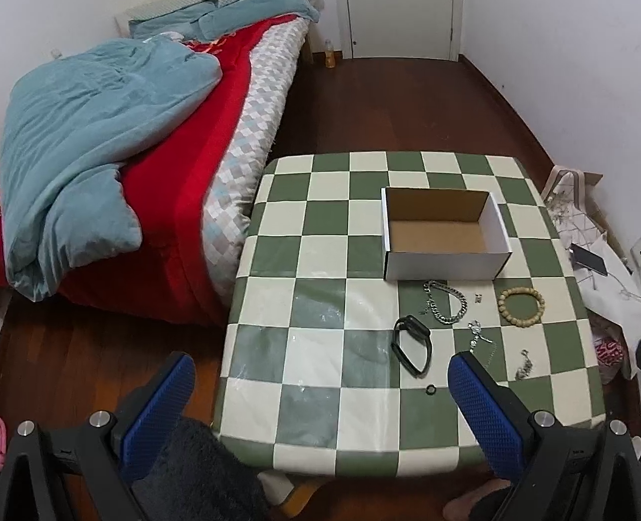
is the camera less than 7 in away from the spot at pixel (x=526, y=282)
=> no
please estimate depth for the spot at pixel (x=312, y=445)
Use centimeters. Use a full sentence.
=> The range from the camera to the spot at pixel (x=312, y=445) is 32 cm.
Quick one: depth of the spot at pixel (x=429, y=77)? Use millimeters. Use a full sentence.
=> The camera sees the spot at pixel (x=429, y=77) at a depth of 1750 mm.
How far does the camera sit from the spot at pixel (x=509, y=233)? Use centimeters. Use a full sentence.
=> The camera is separated from the spot at pixel (x=509, y=233) by 46 cm.
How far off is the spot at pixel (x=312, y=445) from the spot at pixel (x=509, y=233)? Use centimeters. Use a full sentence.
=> The distance of the spot at pixel (x=509, y=233) from the spot at pixel (x=312, y=445) is about 45 cm.
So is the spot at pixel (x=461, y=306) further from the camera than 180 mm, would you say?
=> yes
